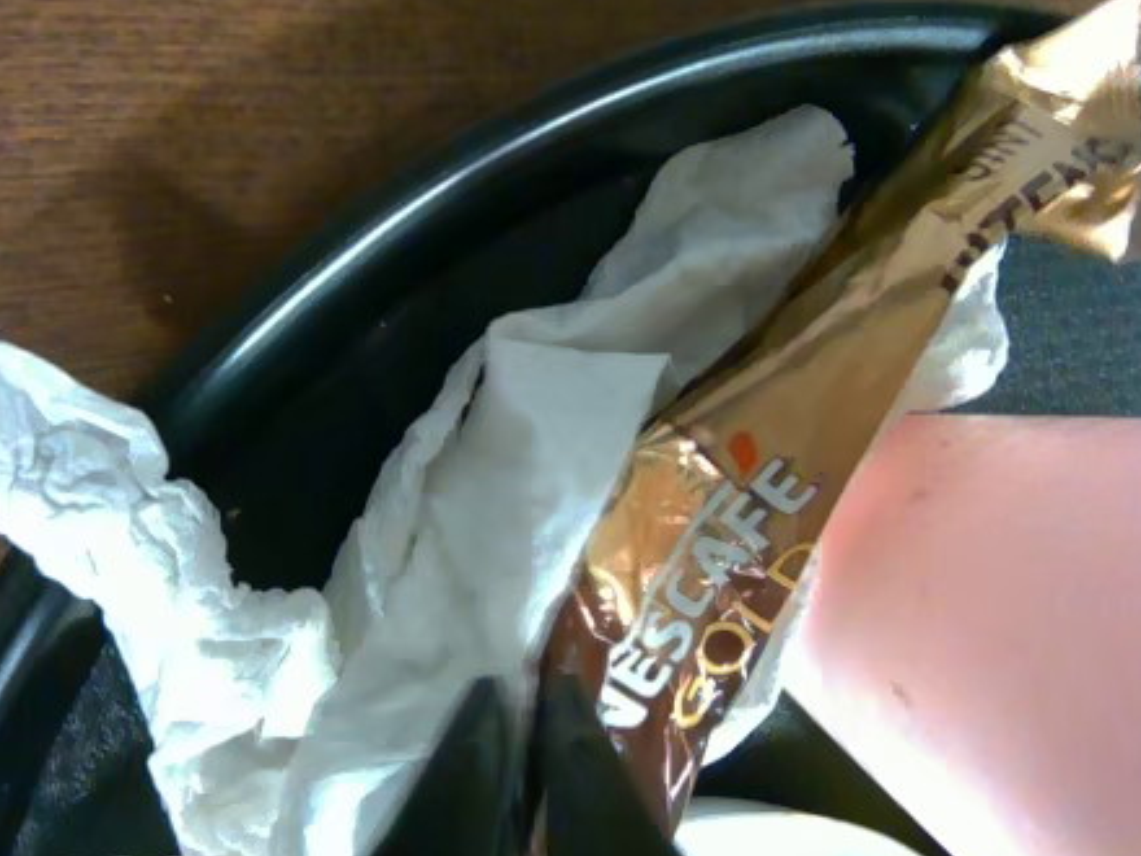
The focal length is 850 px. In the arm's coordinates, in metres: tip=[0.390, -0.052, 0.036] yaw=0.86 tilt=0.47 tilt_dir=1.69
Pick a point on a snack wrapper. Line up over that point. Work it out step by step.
Snack wrapper: at (1030, 164)
Spot straight below the gripper: (434, 595)
Gap right in the picture ≈ 0.084 m
Gap up in the picture ≈ 0.070 m
Picture right, in the arm's axes = (cos(yaw), sin(yaw)) = (cos(0.86), sin(0.86)) = (0.652, 0.758)
Picture up, in the arm's axes = (-sin(yaw), cos(yaw)) = (-0.758, 0.652)
Move = gap right × picture right + gap up × picture up = 0.084 × (0.652, 0.758) + 0.070 × (-0.758, 0.652) = (0.002, 0.109) m
New position = tip + move = (0.390, -0.052) + (0.002, 0.109) = (0.392, 0.057) m
Distance to move = √(0.002² + 0.109²) = 0.109 m
Lined up already (within 0.02 m)? 0.109 ≥ 0.02, so no
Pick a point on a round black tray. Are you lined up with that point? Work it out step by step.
Round black tray: at (475, 239)
Spot straight below the gripper: (434, 595)
Gap right in the picture ≈ 0.005 m
Gap up in the picture ≈ 0.057 m
Picture right, in the arm's axes = (cos(yaw), sin(yaw)) = (cos(0.86), sin(0.86)) = (0.652, 0.758)
Picture up, in the arm's axes = (-sin(yaw), cos(yaw)) = (-0.758, 0.652)
Move = gap right × picture right + gap up × picture up = 0.005 × (0.652, 0.758) + 0.057 × (-0.758, 0.652) = (-0.040, 0.041) m
New position = tip + move = (0.390, -0.052) + (-0.040, 0.041) = (0.350, -0.011) m
Distance to move = √((-0.040)² + 0.041²) = 0.057 m
Lined up (within 0.02 m)? 0.057 ≥ 0.02, so no
